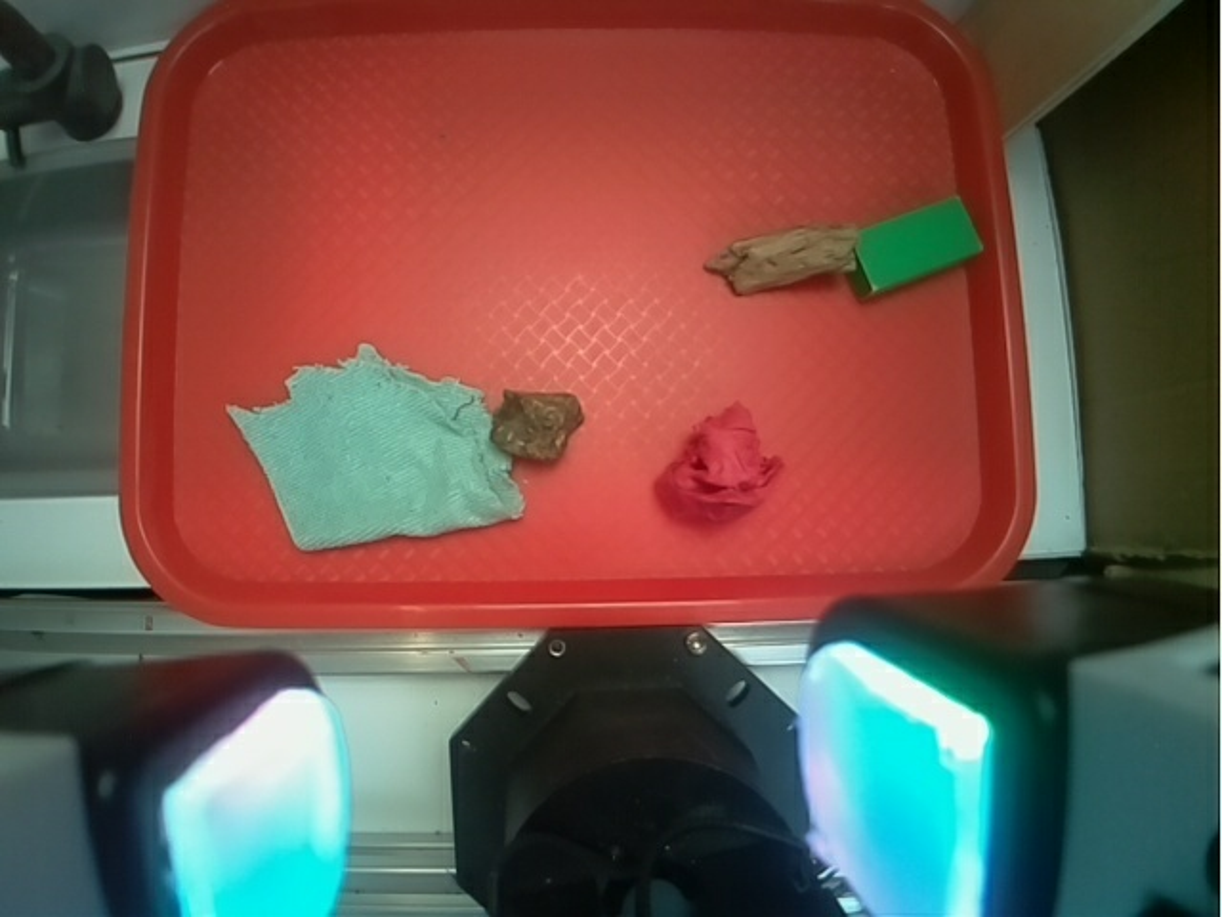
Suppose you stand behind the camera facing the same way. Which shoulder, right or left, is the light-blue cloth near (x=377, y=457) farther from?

Right.

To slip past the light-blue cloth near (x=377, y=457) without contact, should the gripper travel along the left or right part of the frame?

Right.

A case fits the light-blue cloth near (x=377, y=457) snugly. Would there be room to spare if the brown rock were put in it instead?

Yes.

